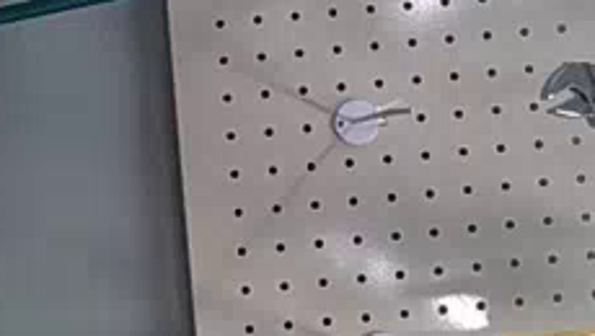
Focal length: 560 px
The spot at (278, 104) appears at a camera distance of 42.5 cm.
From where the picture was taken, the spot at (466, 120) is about 44.1 cm away.
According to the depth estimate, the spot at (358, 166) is 43.0 cm from the camera.
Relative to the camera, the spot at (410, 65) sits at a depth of 43.8 cm.
